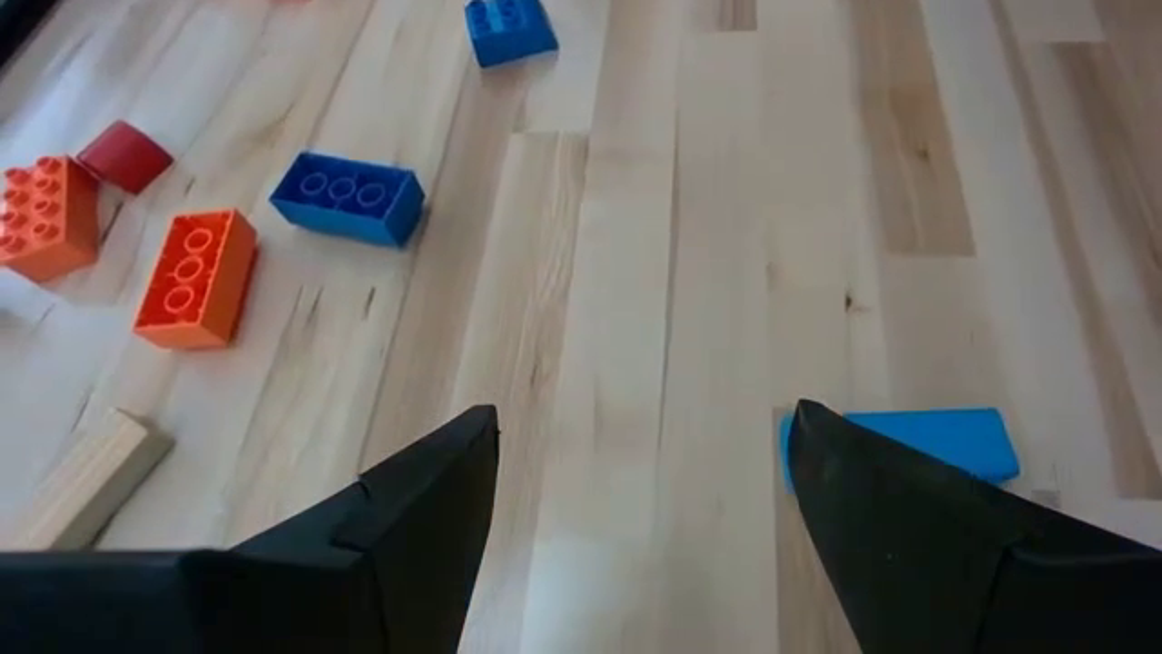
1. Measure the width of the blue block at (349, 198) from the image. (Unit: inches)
1.4 in
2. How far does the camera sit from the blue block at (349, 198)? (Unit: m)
0.279 m
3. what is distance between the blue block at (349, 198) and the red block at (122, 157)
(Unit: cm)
14.6 cm
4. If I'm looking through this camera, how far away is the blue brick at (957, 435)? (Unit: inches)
8.1 in
